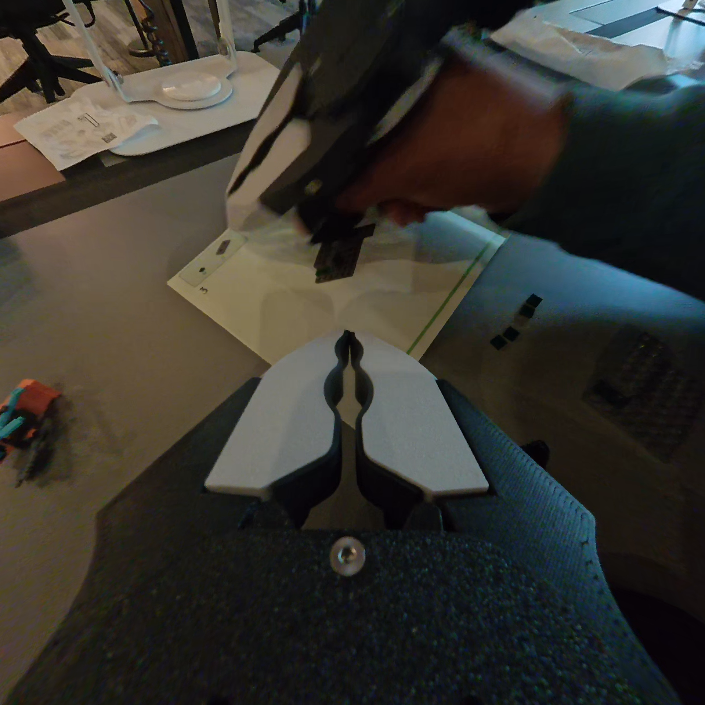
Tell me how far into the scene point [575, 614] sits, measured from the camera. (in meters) Approximately 0.043 m.
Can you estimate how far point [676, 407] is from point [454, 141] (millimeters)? 204 mm
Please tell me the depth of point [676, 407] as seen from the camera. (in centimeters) Depth: 18.0 cm.
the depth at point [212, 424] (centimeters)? Approximately 7.8 cm.
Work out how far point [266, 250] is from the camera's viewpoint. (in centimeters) 22.0 cm from the camera.
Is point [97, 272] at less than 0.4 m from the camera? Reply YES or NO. YES
